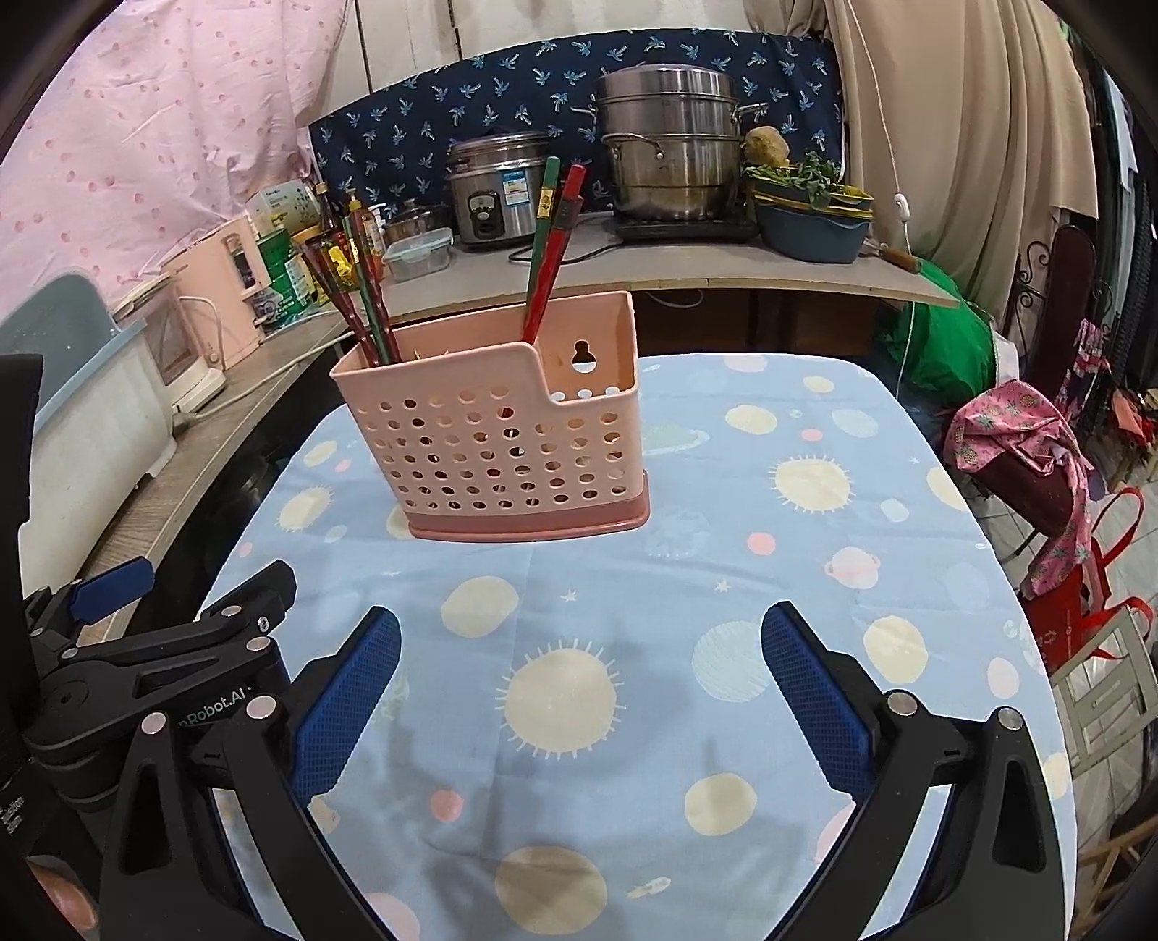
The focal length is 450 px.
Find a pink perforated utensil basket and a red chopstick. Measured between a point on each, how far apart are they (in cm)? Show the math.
Pink perforated utensil basket: pixel (496, 439), depth ≈ 26.1 cm
Red chopstick: pixel (564, 220), depth ≈ 21.5 cm
Difference across the image ≈ 12.5 cm
Depth difference = 26.1 − 21.5 = 4.6 cm
Distance = √(difference across the image² + depth difference²) = √(12.5² + 4.6²) = 13.3 cm
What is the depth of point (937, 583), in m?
0.23
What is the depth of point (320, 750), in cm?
6.4
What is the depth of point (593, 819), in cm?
17.5
